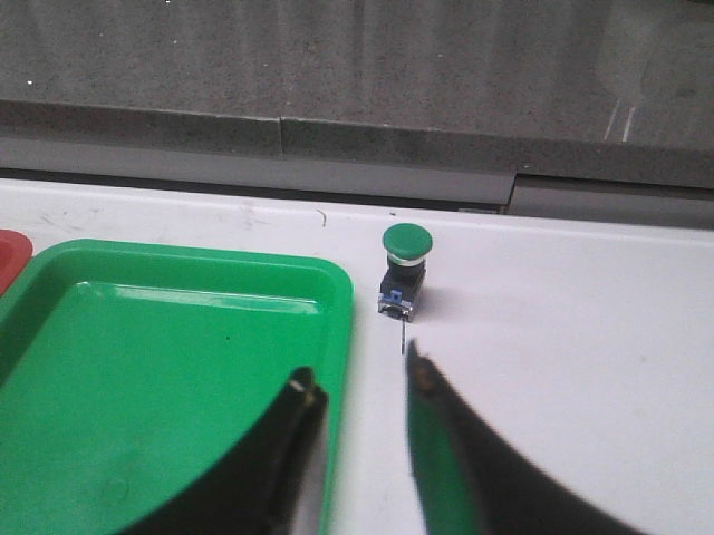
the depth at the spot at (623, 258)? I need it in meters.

0.515 meters

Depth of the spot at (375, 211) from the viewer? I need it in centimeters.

55.9 centimeters

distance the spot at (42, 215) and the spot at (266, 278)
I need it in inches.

9.8 inches

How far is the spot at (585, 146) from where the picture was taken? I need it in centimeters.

49.4 centimeters

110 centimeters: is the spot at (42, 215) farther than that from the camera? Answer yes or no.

no

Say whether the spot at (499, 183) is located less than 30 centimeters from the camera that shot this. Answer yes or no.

no

